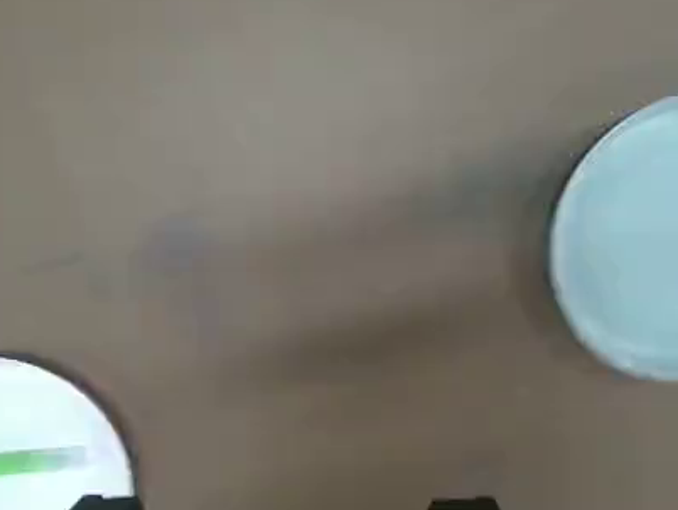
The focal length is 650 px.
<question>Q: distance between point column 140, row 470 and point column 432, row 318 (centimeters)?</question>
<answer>I'd say 23.5 centimeters.</answer>
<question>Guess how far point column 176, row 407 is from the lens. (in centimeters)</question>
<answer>Somewhere near 45.1 centimeters.</answer>
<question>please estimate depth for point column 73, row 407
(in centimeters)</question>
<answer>Around 44.4 centimeters.</answer>
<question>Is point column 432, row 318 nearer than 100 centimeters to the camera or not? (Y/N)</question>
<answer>Y</answer>
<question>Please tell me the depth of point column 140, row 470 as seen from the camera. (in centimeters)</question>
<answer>45.7 centimeters.</answer>
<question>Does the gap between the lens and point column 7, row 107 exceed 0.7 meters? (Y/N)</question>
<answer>N</answer>
